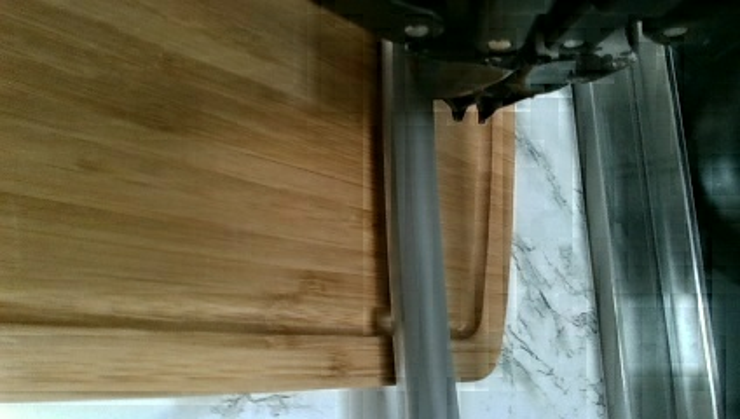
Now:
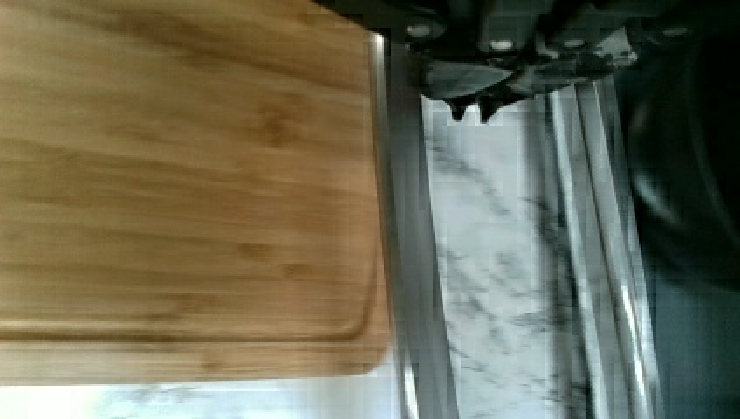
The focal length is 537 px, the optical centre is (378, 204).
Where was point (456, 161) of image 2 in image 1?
[526, 143]
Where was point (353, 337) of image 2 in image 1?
[469, 335]
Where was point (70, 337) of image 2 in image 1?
[168, 325]
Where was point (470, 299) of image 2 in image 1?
[540, 295]
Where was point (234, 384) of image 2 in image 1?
[332, 392]
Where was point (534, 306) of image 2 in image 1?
[588, 306]
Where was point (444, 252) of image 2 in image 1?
[518, 241]
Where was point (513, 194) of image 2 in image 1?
[570, 184]
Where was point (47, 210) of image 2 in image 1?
[140, 133]
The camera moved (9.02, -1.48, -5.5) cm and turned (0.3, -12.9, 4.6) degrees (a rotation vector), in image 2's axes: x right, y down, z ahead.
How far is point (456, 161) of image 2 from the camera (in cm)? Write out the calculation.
In image 1: (526, 143)
Lens distortion: small
Corrected for the turn = (526, 143) rotated by (-0.3, 12.9, -4.6) degrees = (661, 122)
Shift in x = 661 - 456 = 205 px
Pixels from centre = 661 - 378 = 283 px
Depth = (focal length * move right - pixels from centre * move ahead) / shift = (537 * 9.02 - 283 * (-5.5)) / 205 = (4843.74 - (-1556.5)) / 205 = 6400.24 / 205 = 31.2 cm
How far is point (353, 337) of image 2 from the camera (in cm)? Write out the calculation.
In image 1: (469, 335)
Lens distortion: small
Corrected for the turn = (469, 335) rotated by (-0.3, 12.9, -4.6) degrees = (612, 334)
Shift in x = 612 - 353 = 259 px
Pixels from centre = 612 - 378 = 234 px
Depth = (focal length * move right - pixels from centre * move ahead) / shift = (537 * 9.02 - 234 * (-5.5)) / 259 = (4843.74 - (-1287)) / 259 = 6130.74 / 259 = 23.7 cm
